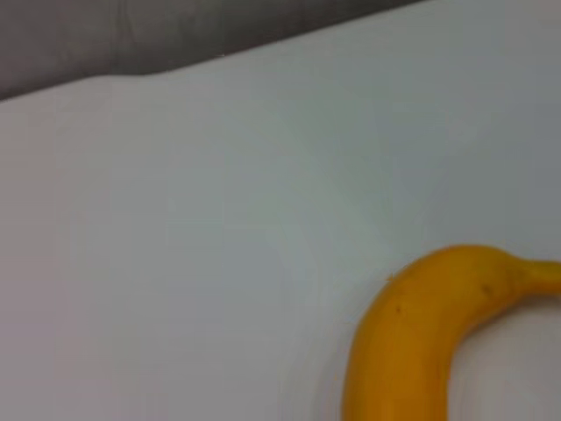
point (67, 58) z-depth: 44 centimetres
point (282, 200) z-depth: 33 centimetres
point (44, 20) z-depth: 41 centimetres
point (145, 72) z-depth: 47 centimetres
point (524, 392) z-depth: 23 centimetres
point (349, 291) z-depth: 28 centimetres
